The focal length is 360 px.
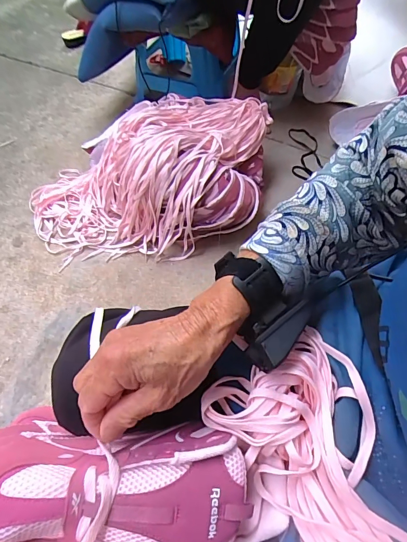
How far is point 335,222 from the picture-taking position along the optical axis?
0.301m

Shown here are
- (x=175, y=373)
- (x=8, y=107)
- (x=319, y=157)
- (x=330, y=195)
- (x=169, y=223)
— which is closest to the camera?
(x=175, y=373)

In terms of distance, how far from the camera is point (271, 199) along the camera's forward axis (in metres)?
1.018

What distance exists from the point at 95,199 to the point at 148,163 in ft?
0.806

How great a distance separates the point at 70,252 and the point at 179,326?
0.716 m

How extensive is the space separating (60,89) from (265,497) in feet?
4.675

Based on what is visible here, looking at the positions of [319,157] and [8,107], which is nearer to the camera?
[319,157]

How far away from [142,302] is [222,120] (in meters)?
0.493

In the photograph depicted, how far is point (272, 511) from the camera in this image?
11.95 inches

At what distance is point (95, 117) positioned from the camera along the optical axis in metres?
1.217

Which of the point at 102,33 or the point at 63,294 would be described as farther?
the point at 102,33

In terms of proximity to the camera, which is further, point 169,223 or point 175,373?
point 169,223

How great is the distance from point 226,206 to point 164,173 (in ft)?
0.511

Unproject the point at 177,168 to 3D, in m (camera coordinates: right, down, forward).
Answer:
(-0.056, -0.222, 0.782)

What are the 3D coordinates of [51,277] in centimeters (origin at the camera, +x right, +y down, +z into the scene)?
(-36.9, 1.6, 87.1)

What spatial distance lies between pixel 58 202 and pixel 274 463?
0.868 meters

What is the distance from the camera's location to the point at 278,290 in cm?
29.3

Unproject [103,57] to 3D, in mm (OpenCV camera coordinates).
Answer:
(-290, -618, 1042)

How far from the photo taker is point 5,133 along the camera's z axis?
1169 mm

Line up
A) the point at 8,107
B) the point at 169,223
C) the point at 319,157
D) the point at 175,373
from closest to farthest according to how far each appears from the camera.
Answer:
the point at 175,373 → the point at 169,223 → the point at 319,157 → the point at 8,107

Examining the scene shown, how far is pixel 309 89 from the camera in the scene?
1129 mm

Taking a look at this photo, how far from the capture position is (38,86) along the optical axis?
1307 mm

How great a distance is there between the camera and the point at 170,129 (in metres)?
0.832
